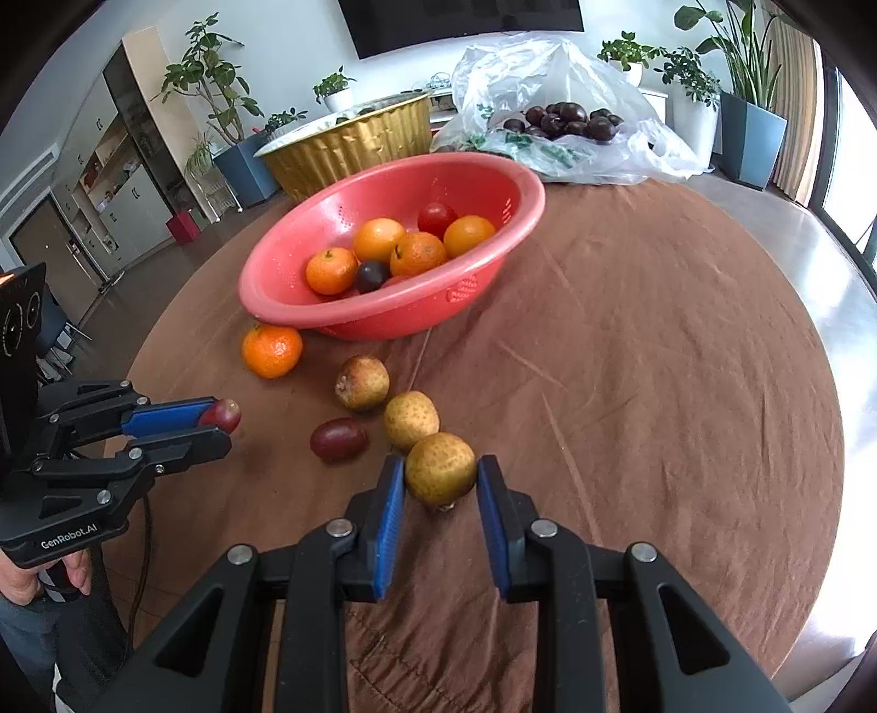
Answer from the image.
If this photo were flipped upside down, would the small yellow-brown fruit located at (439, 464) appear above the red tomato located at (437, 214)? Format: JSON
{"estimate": "yes"}
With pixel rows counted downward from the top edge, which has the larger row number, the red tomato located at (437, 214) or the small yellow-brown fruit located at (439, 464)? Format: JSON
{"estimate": "the small yellow-brown fruit"}
